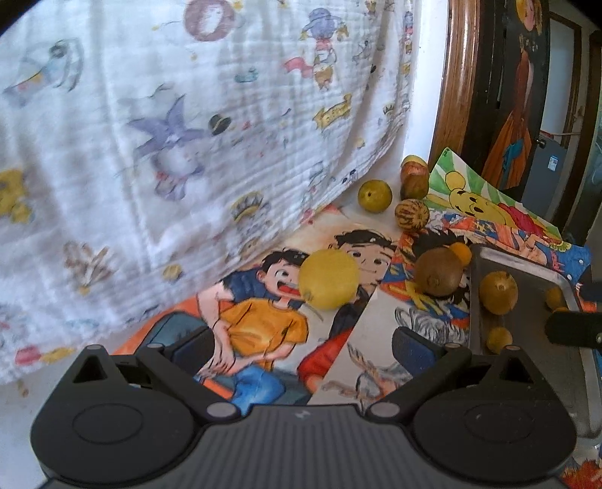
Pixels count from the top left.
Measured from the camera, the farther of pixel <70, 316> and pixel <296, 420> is pixel <70, 316>.
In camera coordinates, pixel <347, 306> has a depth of 276 mm.
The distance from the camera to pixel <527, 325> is 252 mm.
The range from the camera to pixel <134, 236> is 150 mm.
